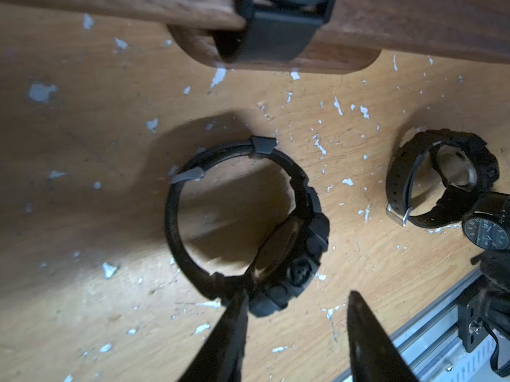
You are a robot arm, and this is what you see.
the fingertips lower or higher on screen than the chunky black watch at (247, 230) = lower
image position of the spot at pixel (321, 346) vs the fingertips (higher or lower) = lower
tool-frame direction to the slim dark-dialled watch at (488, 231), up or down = down
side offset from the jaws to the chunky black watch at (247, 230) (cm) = 2.7 to the left
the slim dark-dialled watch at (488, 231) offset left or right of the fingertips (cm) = 19.7 to the right
